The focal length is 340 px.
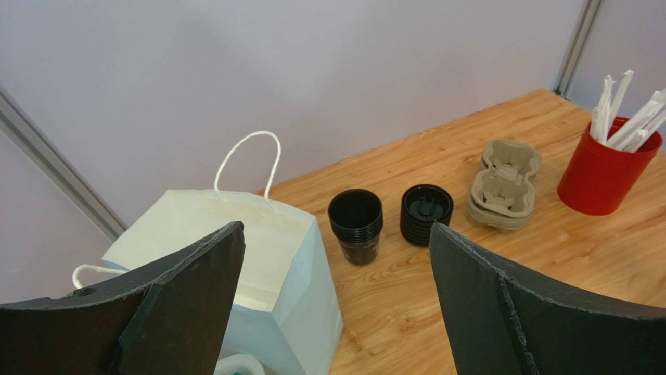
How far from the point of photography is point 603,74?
2.829 feet

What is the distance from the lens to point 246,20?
56.9 cm

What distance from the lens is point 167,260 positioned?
0.10 meters

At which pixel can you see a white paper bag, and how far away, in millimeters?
[293, 269], 331 millimeters

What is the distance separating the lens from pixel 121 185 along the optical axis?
66.9 centimetres

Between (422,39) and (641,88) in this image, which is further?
(641,88)

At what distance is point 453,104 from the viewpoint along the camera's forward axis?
2.853 feet

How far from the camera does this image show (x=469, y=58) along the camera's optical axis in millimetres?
793

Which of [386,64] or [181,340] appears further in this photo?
[386,64]

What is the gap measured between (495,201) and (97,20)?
2.396ft

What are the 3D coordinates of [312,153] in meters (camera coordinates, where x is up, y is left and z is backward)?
(0.087, 0.058, -0.798)

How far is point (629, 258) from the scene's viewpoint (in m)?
0.57

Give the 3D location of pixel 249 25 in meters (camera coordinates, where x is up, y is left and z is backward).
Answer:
(0.283, 0.151, -0.576)

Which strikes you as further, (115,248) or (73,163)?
(73,163)

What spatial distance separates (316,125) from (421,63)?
0.895 feet

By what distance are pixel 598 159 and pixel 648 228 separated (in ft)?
0.57

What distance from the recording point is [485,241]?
62.8cm

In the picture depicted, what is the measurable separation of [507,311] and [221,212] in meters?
0.41
